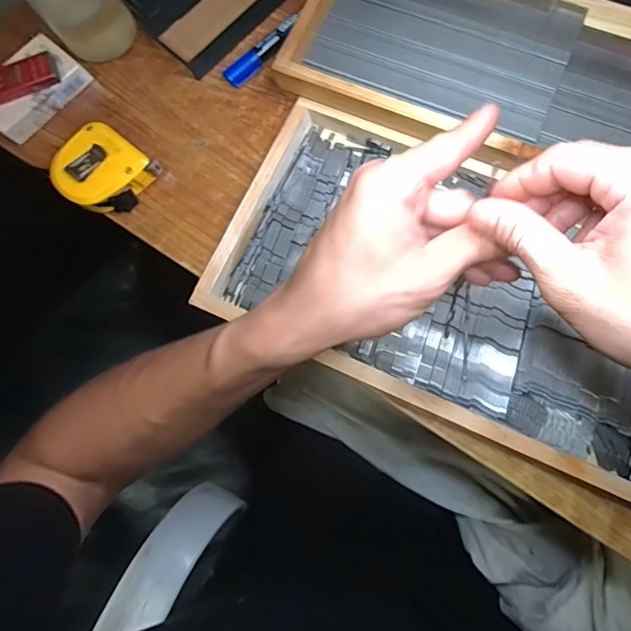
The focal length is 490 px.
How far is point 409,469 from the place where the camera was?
58.3cm

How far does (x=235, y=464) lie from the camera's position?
30.68 inches

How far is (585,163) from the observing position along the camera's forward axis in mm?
187

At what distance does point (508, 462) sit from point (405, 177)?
250mm

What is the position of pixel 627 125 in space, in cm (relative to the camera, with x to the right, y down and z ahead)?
(25.2, -15.1, 34.2)

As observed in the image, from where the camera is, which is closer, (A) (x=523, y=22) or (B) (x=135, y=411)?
(B) (x=135, y=411)

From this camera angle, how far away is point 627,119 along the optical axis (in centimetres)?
34.2

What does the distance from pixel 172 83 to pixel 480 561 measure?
0.574m

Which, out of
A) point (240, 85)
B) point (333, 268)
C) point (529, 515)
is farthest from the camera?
point (529, 515)

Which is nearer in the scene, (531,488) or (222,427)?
(531,488)

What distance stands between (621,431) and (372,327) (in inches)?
9.17

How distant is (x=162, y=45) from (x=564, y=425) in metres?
0.483

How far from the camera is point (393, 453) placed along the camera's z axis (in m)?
0.590

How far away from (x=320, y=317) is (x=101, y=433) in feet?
0.576

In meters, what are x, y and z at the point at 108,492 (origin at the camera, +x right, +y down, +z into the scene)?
(-0.134, 0.113, 0.375)

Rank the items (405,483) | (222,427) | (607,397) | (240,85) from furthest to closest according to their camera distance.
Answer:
(222,427) > (405,483) > (240,85) > (607,397)

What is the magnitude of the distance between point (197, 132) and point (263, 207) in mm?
107

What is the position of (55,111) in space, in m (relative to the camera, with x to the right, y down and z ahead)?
(-0.241, -0.195, 0.472)

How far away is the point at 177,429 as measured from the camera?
328mm

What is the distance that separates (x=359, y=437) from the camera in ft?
1.989

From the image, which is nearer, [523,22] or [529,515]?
[523,22]

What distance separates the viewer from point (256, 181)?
39.6 centimetres

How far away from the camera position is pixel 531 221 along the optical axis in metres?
0.214
